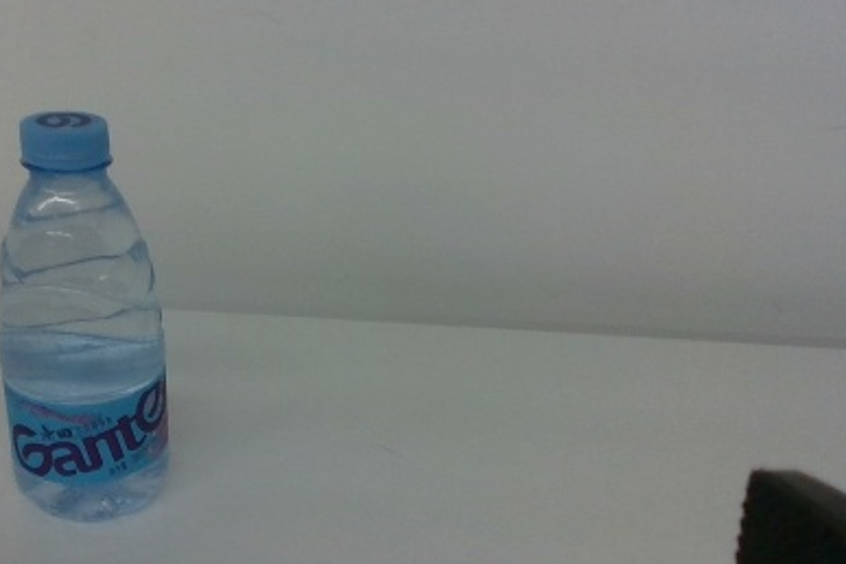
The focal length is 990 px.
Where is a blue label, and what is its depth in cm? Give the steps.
Pixel: (84, 442)
Edges: (12, 437), (167, 428)
Apparent size = sqrt((167 - 12)^2 + (437 - 428)^2) = 155 px
Actual size ≈ 6.5 cm
Depth = focal length * actual size / apparent size = 990 * 6.5 / 155 = 41.5 cm
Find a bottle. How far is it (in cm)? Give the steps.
Pixel: (77, 304)
Edges: (60, 111), (97, 518)
Apparent size = sqrt((97 - 60)^2 + (518 - 111)^2) = 409 px
Actual size ≈ 17.1 cm
Depth = focal length * actual size / apparent size = 990 * 17.1 / 409 = 41.4 cm
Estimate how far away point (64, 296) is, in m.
0.388
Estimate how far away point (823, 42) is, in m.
0.571
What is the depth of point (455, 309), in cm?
65.8
